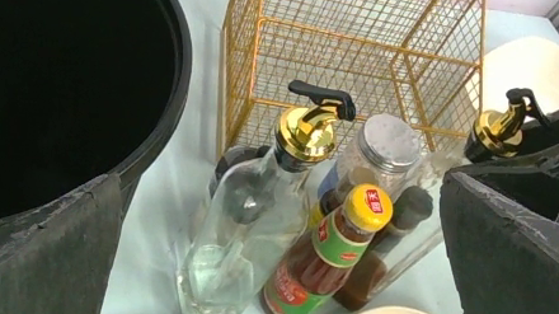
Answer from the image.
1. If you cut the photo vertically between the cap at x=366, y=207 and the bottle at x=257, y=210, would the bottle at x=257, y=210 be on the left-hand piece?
Yes
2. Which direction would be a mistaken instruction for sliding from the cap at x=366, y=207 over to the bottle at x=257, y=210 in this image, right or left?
Right
